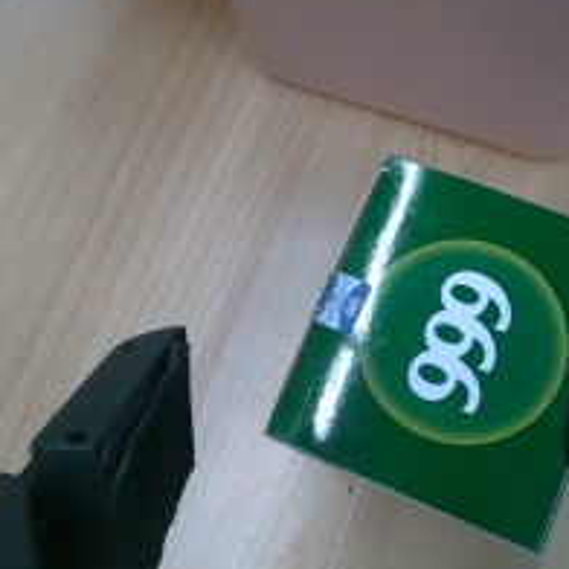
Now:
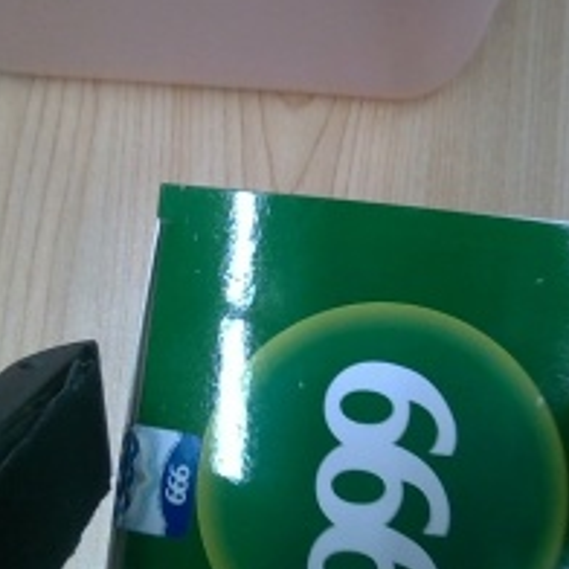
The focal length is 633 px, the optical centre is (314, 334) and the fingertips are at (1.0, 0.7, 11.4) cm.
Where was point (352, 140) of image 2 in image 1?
[492, 177]
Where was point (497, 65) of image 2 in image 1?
out of view
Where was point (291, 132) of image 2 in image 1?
[452, 161]
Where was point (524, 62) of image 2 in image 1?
out of view
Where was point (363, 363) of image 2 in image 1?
[470, 271]
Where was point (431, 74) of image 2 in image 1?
[557, 145]
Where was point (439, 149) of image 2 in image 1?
[550, 197]
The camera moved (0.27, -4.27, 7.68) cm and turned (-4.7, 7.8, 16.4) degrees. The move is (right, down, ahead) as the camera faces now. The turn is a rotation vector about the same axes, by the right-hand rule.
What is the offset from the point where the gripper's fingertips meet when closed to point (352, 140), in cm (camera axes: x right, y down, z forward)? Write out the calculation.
Same point in image 1: (492, 177)
Lens distortion: small
Corrected for the turn = (492, 177) rotated by (4.7, -7.8, -16.4) degrees = (348, 93)
Shift in y = 93 - 140 = -47 px
Pixels from centre = 93 - 334 = -241 px
Depth = (focal length × move down - pixels from centre × move ahead) / shift = (633 × (-4.27) - (-241) × 7.68) / (-47) = (-2702.91 - (-1850.88)) / (-47) = -852.03 / (-47) = 18.1 cm
Right of the camera = (x - centre x) × depth / focal length = (352 - 314) × 18.1 / 633 = 1.1 cm
Down from the camera = (y - centre y) × depth / focal length = (140 - 334) × 18.1 / 633 = -5.5 cm
From the fingertips = (right, down, depth) - fingertips = (1.1, -5.5, 18.1) - (1.0, 0.7, 11.4) = (0.1, -6.2, 6.7) cm
If I closed now, would that point be between the fingertips? no
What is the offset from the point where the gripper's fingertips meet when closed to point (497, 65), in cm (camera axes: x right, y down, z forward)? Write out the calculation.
Same point in image 1: out of view, so can't triangulate
Depth by eye ≈ 18.2 cm
Right of the camera = (x - centre x) × depth / focal length = (497 - 314) × 18.2 / 633 = 5.3 cm
Down from the camera = (y - centre y) × depth / focal length = (65 - 334) × 18.2 / 633 = -7.7 cm
From the fingertips = (right, down, depth) - fingertips = (5.3, -7.7, 18.2) - (1.0, 0.7, 11.4) = (4.3, -8.4, 6.8) cm
If I closed now, would that point be between the fingertips? no
